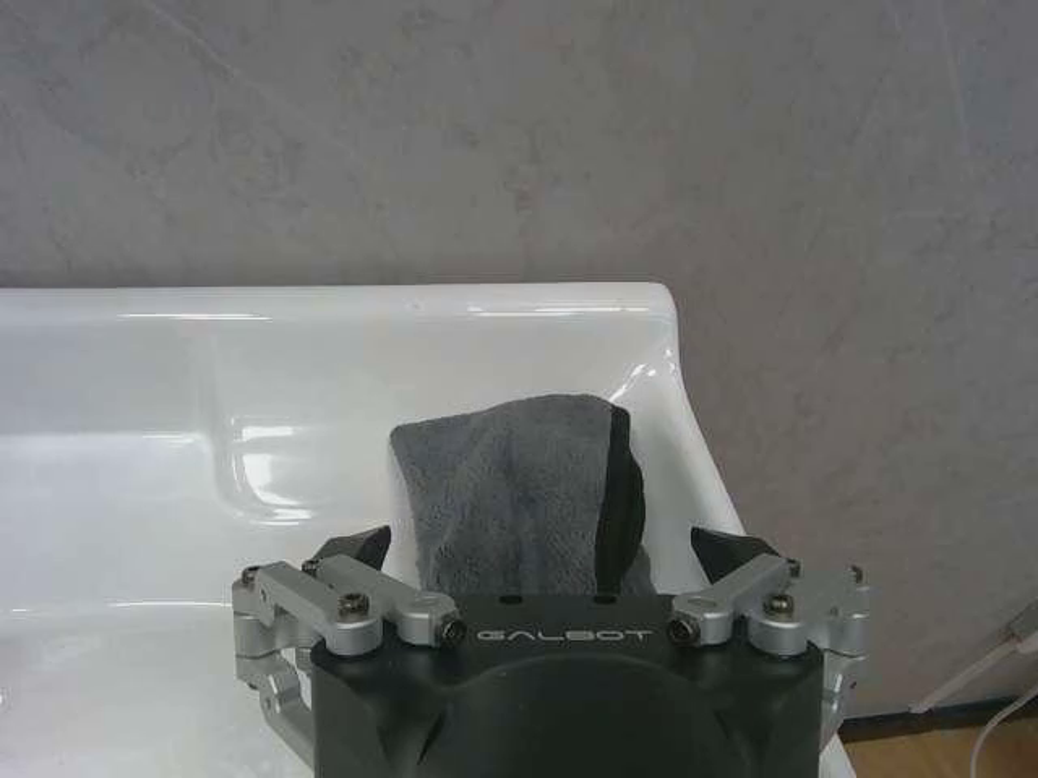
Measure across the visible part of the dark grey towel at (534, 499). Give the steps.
Actual size ≈ 8.4 cm
Endpoints: (413, 512), (640, 489)
Size in pixels = √((640 − 413)² + (512 − 489)²) = 228 px
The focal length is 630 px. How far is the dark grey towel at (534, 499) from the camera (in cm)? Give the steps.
Depth = focal length × actual size ÷ size in pixels = 630 × 8.4 ÷ 228 = 23.2 cm
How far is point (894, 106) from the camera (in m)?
0.28
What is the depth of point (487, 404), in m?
0.30
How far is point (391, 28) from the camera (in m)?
0.23
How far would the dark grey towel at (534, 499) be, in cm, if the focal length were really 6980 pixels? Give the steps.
Depth = focal length × actual size ÷ size in pixels = 6980 × 8.4 ÷ 228 = 257.2 cm
